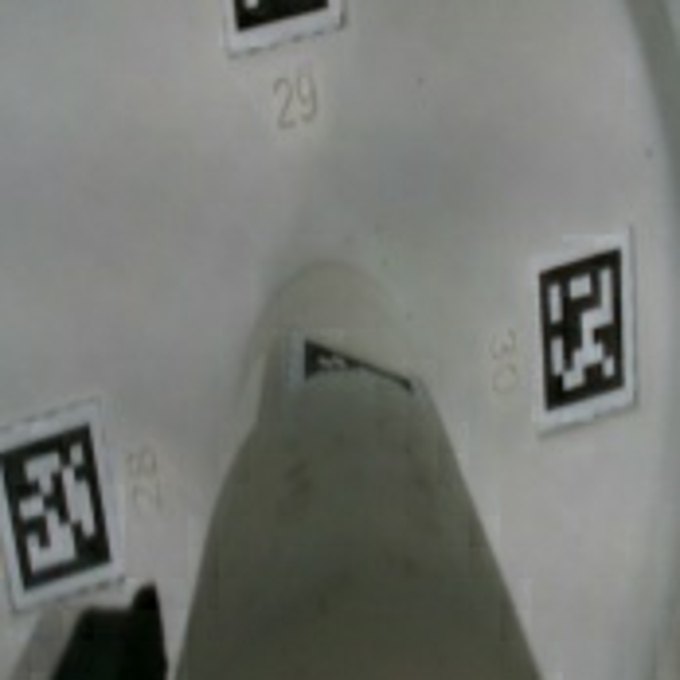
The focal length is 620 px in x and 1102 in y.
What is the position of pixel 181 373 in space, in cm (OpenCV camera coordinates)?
(-3.5, 0.4, 14.1)

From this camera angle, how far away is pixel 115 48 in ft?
0.430

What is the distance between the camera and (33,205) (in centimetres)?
13.5

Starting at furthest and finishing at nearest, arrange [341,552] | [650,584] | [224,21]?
[650,584]
[224,21]
[341,552]

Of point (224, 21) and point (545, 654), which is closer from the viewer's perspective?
point (224, 21)

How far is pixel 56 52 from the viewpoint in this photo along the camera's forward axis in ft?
0.428

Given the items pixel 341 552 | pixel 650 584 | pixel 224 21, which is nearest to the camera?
pixel 341 552

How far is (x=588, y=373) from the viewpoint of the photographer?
146mm

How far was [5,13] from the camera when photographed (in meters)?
0.129

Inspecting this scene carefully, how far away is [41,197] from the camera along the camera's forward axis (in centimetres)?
13.5

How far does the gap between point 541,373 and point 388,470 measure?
0.089m

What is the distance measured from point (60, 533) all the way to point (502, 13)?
0.390ft

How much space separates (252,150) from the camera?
0.135 metres

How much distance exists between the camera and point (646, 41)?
13.5 centimetres

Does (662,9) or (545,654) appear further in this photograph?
(545,654)

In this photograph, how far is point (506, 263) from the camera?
0.142 m

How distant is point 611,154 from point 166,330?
104mm

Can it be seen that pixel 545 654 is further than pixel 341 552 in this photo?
Yes

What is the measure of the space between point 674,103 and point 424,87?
0.058m

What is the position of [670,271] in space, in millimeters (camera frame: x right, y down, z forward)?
(79, -9, 143)

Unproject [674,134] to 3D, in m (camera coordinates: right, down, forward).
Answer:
(0.077, -0.027, 0.138)
